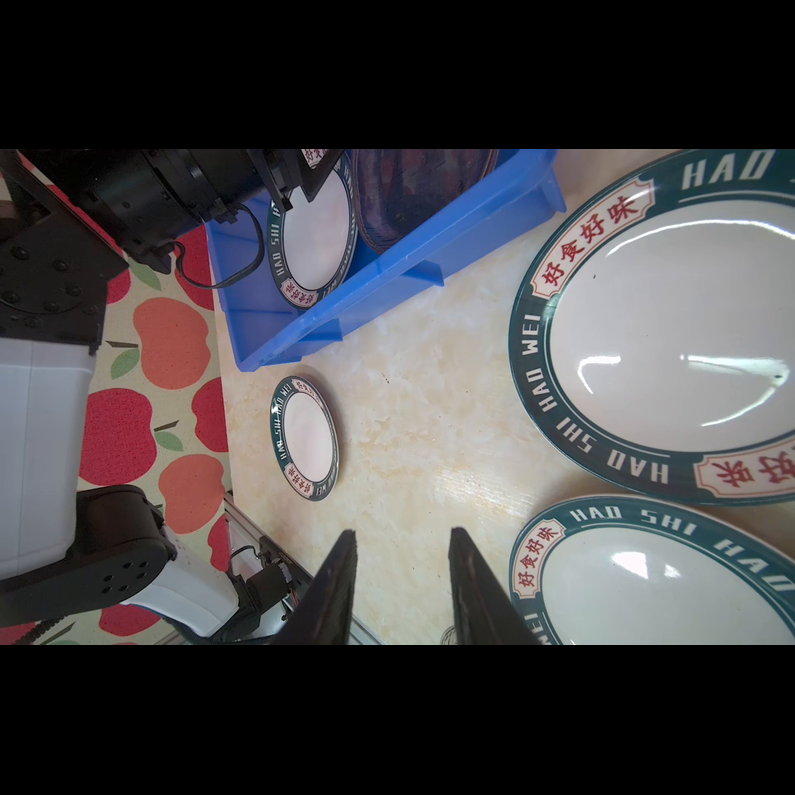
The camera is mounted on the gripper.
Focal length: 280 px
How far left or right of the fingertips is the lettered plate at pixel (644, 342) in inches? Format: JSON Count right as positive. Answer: {"right_in": 6.0}
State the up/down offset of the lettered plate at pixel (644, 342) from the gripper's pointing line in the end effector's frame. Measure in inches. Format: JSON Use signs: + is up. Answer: {"up_in": 1.3}
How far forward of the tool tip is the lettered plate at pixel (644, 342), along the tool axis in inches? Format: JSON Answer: {"answer_in": 4.1}
